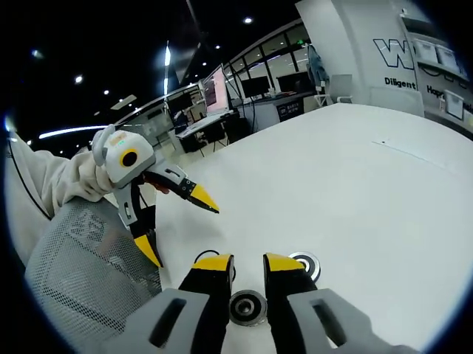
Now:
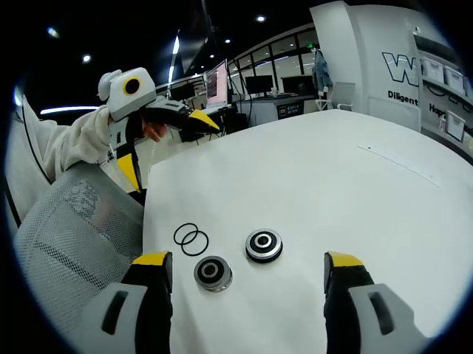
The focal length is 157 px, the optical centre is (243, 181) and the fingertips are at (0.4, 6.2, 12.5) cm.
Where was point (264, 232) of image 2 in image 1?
[300, 256]
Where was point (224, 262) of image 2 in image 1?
[260, 297]
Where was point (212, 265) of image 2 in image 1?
[247, 302]
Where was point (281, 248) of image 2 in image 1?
[320, 271]
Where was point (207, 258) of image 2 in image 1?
[239, 293]
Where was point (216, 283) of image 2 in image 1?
[254, 321]
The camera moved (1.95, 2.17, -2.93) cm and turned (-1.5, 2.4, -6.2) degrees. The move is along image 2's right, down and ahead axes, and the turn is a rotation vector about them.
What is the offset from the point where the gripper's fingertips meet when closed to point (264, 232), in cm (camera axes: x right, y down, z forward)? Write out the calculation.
Match in image 1: (300, 256)
Lens distortion: too large to triangulate
Estimated depth ~ 18.0 cm
Right of the camera ~ 2.6 cm
Down from the camera ~ 6.2 cm
From the fingertips = (right, down, depth) - fingertips = (2.6, 6.2, 18.0) - (0.4, 6.2, 12.5) = (2.2, 0.0, 5.5) cm
Between the fingers? no
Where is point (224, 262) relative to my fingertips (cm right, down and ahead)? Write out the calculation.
Match in image 1: (260, 297)
Lens distortion: too large to triangulate
Estimated depth ~ 15.5 cm
Right of the camera ~ -2.1 cm
Down from the camera ~ 9.0 cm
From the fingertips = (right, down, depth) - fingertips = (-2.1, 9.0, 15.5) - (0.4, 6.2, 12.5) = (-2.5, 2.8, 3.0) cm
Between the fingers? no
